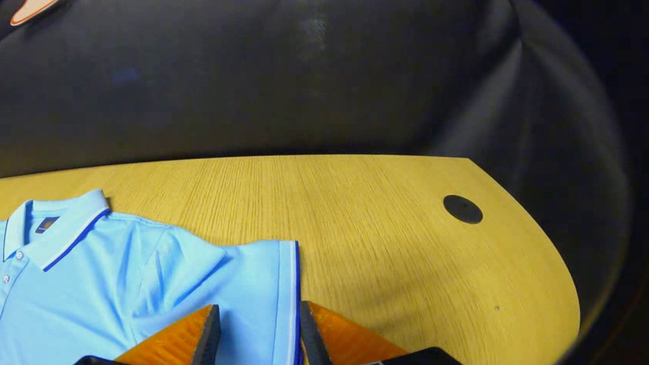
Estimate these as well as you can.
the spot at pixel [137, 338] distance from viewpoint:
9.3cm
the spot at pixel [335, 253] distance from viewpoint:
20.4cm
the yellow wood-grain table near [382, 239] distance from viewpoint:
22.6cm
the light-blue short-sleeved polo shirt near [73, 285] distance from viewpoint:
10.0cm
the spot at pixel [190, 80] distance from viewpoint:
25.6cm
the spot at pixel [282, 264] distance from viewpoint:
17.5cm
